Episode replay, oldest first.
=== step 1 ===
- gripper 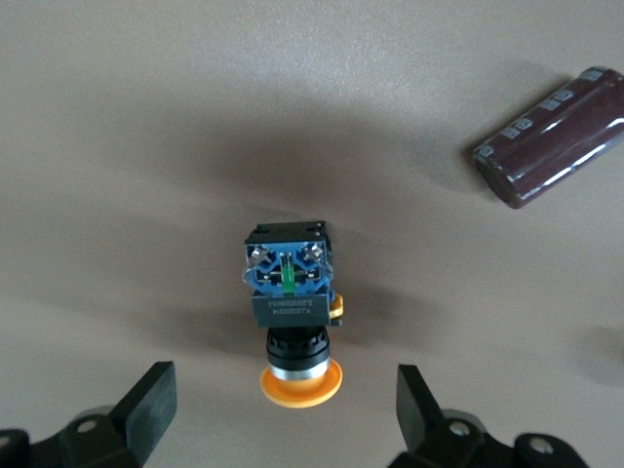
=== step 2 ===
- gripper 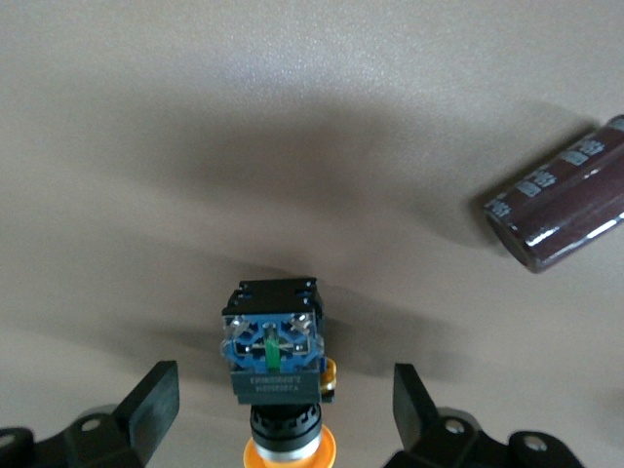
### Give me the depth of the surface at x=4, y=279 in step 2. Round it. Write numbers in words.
Sixteen centimetres.

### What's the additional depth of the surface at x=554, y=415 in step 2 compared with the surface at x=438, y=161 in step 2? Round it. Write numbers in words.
Four centimetres.

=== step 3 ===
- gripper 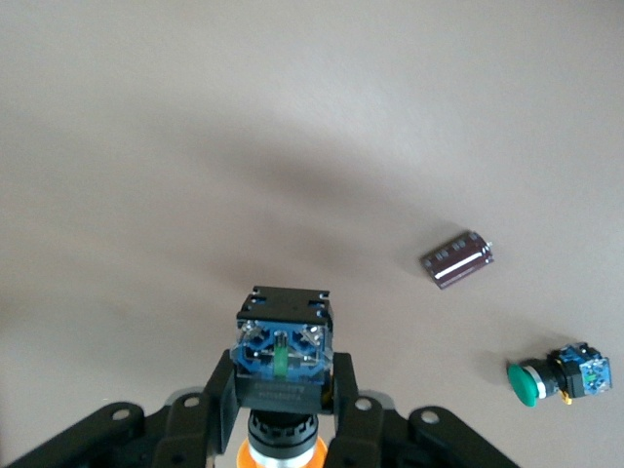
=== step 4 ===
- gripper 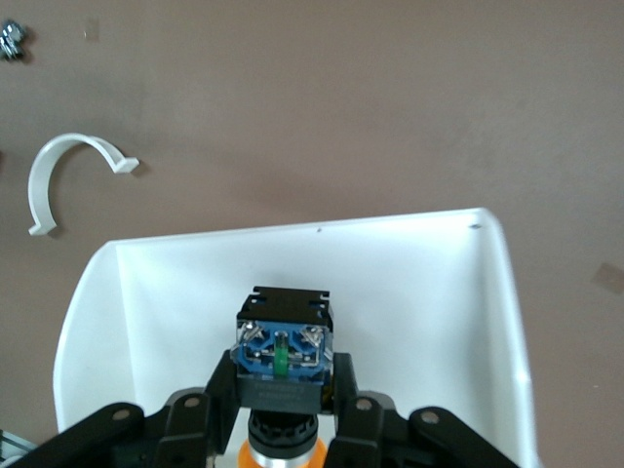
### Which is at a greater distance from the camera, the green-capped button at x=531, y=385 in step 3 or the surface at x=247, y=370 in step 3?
The green-capped button at x=531, y=385 in step 3.

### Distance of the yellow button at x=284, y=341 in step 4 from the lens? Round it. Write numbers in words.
Fourteen centimetres.

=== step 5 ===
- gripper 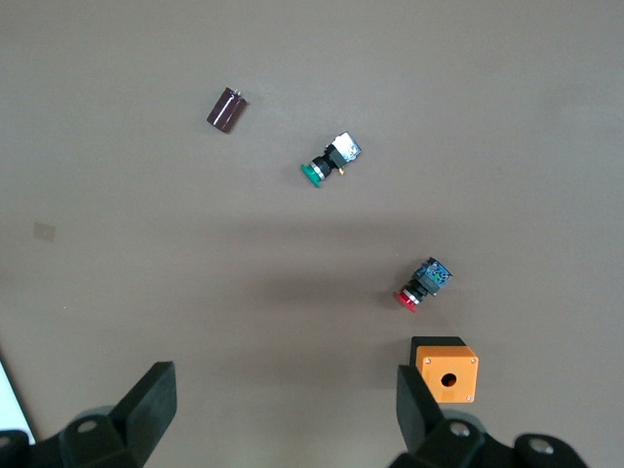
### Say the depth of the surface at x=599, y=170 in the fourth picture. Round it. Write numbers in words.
Thirty-seven centimetres.

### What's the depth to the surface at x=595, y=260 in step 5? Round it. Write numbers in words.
Fifty-five centimetres.

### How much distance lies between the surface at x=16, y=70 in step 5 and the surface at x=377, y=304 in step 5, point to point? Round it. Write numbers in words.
Fifty-nine centimetres.

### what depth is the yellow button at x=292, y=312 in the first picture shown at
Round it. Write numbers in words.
Sixteen centimetres.

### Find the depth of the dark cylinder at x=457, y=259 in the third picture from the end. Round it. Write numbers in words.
Thirty-one centimetres.

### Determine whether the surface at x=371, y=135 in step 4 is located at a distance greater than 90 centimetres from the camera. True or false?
False.

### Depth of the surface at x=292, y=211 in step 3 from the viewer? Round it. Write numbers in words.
Thirty-three centimetres.

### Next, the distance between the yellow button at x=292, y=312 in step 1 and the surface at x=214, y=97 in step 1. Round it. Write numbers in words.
Ten centimetres.

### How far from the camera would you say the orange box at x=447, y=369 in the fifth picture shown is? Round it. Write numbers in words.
Fifty-two centimetres.

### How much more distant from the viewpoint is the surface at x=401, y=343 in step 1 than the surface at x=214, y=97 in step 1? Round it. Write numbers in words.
Four centimetres.

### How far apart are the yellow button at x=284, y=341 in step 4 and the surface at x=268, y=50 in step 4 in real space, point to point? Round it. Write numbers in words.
Forty-one centimetres.

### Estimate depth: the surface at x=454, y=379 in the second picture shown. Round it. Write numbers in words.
Seventeen centimetres.

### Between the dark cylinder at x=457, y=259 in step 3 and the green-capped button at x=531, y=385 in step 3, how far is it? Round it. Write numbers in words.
Fourteen centimetres.

